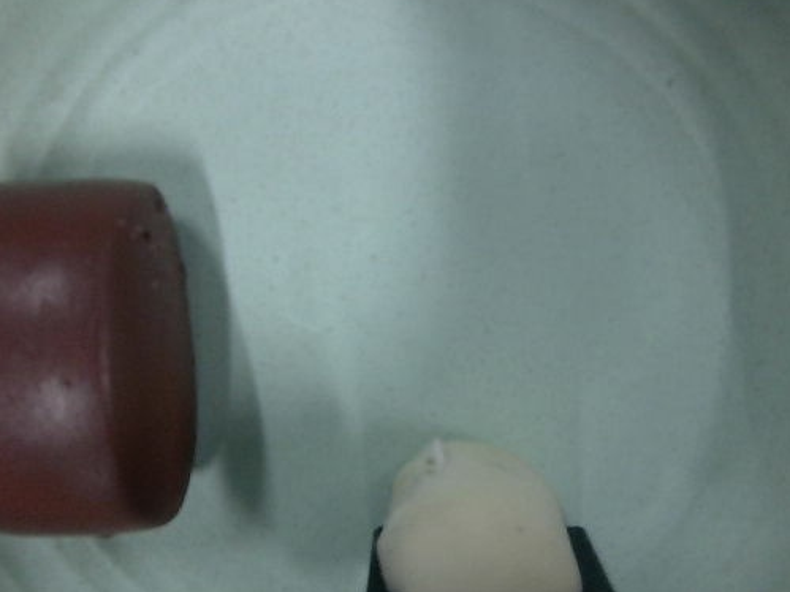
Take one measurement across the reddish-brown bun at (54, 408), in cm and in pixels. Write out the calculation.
Real span ~ 5.7 cm
Edge pixels: (54, 184), (54, 534)
Apparent span = 534 - 184 = 350 px
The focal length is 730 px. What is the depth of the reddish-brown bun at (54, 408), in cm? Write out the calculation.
Distance from the camera = focal length * real span / apparent span = 730 * 5.7 / 350 = 11.9 cm
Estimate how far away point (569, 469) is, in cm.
15.2
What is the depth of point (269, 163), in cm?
14.0
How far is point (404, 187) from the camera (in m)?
0.142
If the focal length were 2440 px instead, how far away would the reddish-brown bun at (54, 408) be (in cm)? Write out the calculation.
Distance from the camera = focal length * real span / apparent span = 2440 * 5.7 / 350 = 39.7 cm
